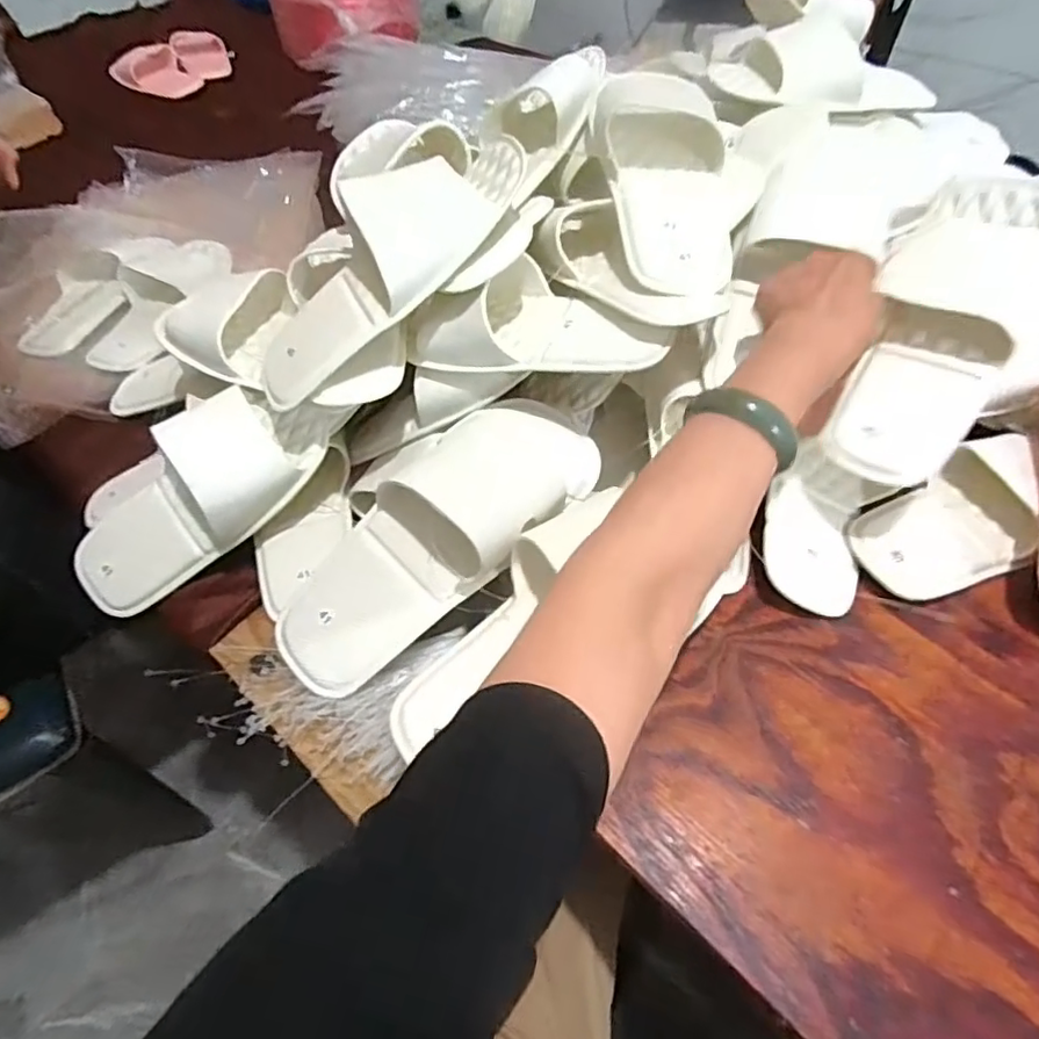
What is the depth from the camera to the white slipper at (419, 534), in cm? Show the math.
Edge pixels: (283, 661), (569, 425)
True size across the line of sight ~ 27.5 cm
Apparent size = sqrt((569 - 283)**2 + (661 - 425)**2) = 371 px
Focal length ~ 670 px
Depth = focal length * true size / apparent size = 670 * 27.5 / 371 = 49.7 cm
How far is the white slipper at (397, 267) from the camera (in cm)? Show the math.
Edge pixels: (484, 188), (268, 404)
True size across the line of sight ~ 22.7 cm
Apparent size = sqrt((484 - 268)**2 + (404 - 188)**2) = 305 px
Depth = focal length * true size / apparent size = 670 * 22.7 / 305 = 49.9 cm
